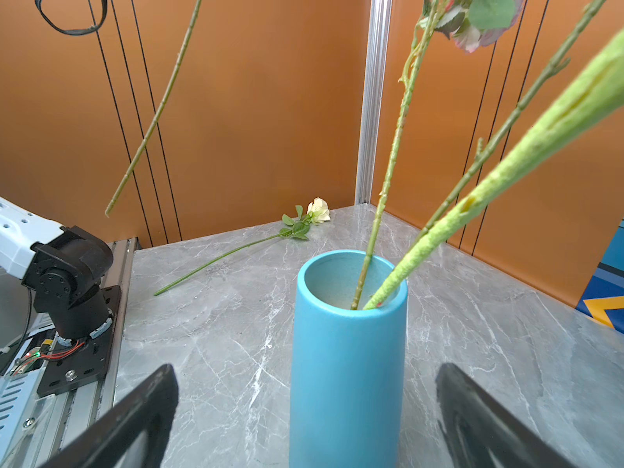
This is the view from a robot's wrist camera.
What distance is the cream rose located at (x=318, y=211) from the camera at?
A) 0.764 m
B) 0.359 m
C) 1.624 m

A

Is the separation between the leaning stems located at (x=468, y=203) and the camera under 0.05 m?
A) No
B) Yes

A

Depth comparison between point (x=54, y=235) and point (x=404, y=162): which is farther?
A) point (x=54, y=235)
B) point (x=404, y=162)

B

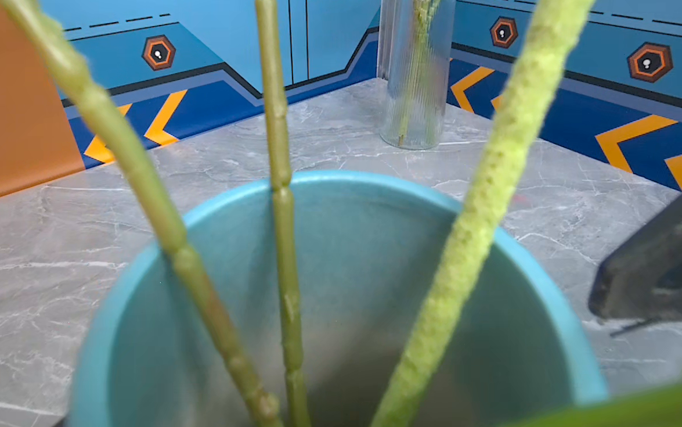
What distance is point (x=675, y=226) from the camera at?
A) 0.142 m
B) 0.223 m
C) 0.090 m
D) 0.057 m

C

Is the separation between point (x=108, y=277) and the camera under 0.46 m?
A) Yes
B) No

A

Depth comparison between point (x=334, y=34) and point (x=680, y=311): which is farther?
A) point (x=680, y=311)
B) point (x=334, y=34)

B

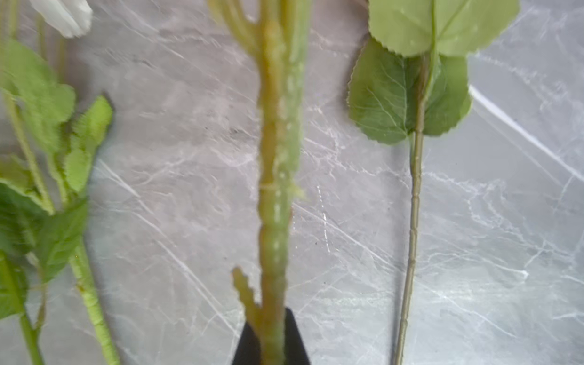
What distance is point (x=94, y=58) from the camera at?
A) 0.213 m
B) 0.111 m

A

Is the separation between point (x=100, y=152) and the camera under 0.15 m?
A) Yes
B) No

B

